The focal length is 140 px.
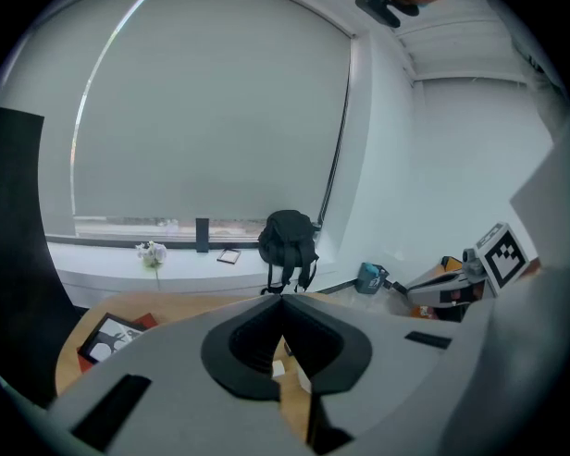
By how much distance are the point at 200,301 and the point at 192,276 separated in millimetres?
240

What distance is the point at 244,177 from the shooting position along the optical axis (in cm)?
74.1

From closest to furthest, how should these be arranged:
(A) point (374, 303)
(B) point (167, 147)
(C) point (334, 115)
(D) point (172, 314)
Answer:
1. (D) point (172, 314)
2. (B) point (167, 147)
3. (C) point (334, 115)
4. (A) point (374, 303)

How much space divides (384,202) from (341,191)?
0.496 m

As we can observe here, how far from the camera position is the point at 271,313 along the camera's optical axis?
3.42 inches

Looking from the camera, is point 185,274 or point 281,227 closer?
point 185,274

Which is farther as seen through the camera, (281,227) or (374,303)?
(374,303)

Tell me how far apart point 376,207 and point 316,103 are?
0.934 metres

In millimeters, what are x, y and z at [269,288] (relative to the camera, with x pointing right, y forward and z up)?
(-89, 786, -357)

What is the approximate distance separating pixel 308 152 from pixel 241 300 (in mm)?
938

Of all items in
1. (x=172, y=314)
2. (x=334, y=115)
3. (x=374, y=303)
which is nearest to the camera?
(x=172, y=314)

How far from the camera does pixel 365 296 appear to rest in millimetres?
1231

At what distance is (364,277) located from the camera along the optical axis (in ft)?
4.120

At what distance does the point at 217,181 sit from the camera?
2.232 feet

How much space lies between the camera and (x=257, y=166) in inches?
29.62

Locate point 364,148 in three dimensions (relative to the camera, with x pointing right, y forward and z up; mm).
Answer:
(545, 811, 543)

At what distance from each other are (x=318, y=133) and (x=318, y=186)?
0.382 m

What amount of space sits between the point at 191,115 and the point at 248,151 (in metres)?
0.357

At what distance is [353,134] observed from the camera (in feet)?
2.871

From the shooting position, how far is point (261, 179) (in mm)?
793

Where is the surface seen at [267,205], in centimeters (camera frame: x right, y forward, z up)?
(-10.8, 87.3, 14.1)

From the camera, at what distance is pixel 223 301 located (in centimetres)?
42.5

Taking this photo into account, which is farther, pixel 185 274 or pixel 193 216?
pixel 193 216
